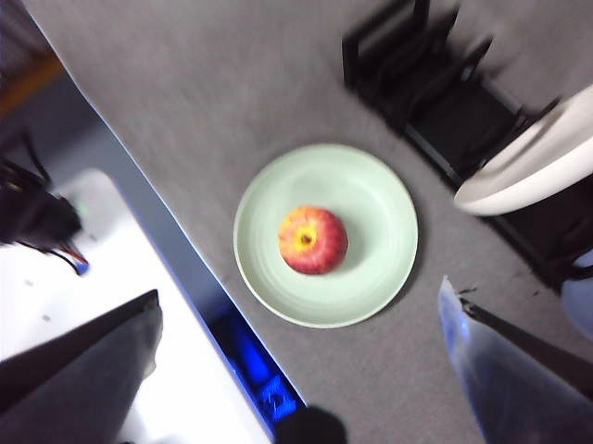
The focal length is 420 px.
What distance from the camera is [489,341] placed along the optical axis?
0.10 m

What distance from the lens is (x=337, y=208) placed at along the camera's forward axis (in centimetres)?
47.8

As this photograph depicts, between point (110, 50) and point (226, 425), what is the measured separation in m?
0.51

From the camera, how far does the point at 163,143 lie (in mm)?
532

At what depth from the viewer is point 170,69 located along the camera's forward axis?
0.56 metres

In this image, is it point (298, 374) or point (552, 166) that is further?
point (298, 374)

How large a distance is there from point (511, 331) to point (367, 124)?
42.9 centimetres

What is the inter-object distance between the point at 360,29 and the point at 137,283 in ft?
1.25

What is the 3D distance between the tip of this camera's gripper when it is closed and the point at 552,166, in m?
0.23

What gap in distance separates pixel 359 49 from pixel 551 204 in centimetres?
28.3

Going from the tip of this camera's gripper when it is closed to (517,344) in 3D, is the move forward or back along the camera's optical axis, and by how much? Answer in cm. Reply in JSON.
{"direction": "back", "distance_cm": 3.7}

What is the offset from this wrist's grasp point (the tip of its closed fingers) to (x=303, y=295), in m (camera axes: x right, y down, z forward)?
(0.000, 0.056, 0.320)

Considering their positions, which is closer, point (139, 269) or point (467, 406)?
point (467, 406)

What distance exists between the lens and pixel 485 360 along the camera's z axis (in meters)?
0.11

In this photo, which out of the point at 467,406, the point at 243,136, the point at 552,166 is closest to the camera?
the point at 552,166

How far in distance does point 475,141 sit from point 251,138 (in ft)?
0.86

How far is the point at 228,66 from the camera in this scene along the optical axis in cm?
55.2

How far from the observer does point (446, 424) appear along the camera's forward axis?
410mm

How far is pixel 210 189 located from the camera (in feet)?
1.67

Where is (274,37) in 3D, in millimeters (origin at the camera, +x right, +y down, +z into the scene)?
(-39, -243, 554)

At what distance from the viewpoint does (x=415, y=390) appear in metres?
0.42

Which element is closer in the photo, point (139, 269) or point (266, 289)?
point (266, 289)

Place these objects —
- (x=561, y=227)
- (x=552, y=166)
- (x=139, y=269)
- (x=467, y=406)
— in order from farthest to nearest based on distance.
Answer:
(x=139, y=269) > (x=561, y=227) > (x=467, y=406) > (x=552, y=166)

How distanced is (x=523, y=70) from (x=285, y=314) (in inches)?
15.72

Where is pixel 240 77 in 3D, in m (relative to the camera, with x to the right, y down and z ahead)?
(-0.083, -0.187, 0.545)

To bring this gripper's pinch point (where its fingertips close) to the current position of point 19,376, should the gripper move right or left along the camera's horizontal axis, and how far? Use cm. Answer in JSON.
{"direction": "left", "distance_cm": 5.2}

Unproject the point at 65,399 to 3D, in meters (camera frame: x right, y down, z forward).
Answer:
(-0.048, 0.036, 0.084)
